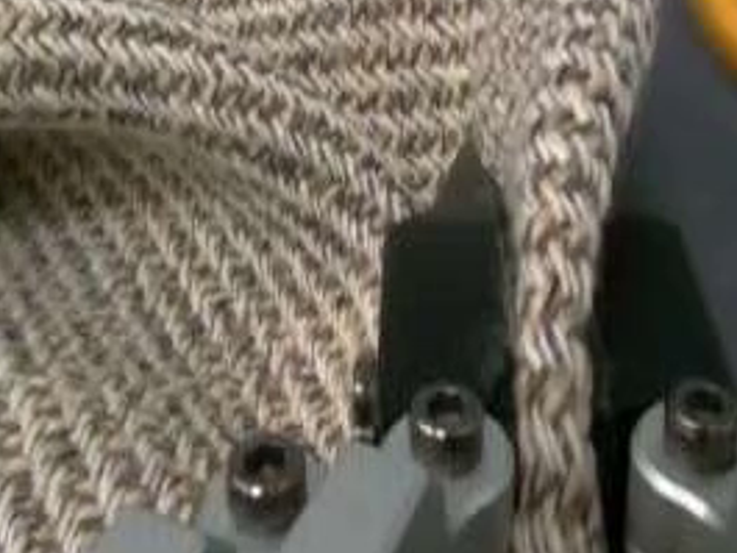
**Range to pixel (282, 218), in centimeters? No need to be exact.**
15

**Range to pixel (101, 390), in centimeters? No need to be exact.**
14

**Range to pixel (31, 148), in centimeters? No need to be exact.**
16

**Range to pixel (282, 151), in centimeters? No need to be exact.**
15

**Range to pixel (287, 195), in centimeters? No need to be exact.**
15

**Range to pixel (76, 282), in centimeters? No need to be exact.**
15

